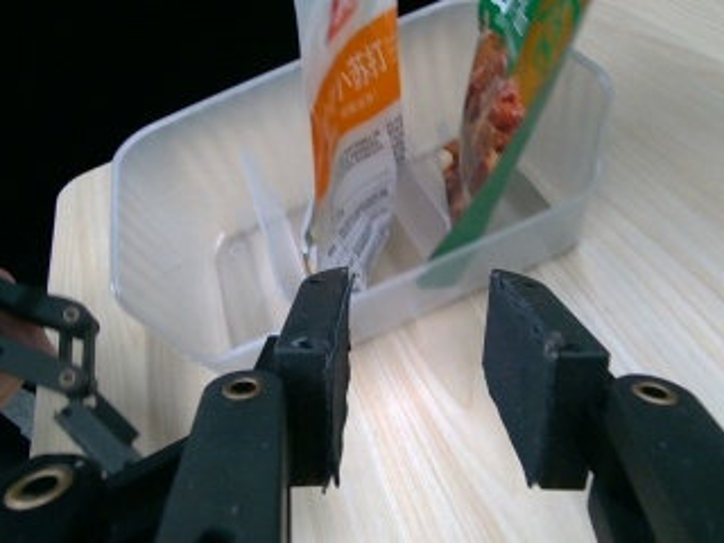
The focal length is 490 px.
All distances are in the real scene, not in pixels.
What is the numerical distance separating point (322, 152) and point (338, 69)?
3.9cm

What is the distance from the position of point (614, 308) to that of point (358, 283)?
0.130 metres

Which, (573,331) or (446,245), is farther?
(446,245)

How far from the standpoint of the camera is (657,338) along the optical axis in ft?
0.761

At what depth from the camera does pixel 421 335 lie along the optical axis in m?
0.267

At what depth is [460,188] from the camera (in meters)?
0.281

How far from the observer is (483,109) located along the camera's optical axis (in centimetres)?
24.5

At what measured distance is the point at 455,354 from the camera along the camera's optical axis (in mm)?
255

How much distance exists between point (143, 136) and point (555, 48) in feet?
0.735

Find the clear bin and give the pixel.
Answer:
(175,170)

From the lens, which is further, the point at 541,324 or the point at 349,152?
the point at 349,152

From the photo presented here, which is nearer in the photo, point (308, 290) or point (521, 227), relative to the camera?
point (308, 290)

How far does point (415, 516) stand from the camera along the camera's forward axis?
0.214 meters

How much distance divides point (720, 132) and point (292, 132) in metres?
0.265

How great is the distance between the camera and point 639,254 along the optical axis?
0.261 m

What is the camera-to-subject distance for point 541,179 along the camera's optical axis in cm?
30.1

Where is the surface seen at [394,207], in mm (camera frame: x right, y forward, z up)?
(22, 328, 43)

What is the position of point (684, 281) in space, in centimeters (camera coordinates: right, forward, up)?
(16.4, 24.5, -0.5)
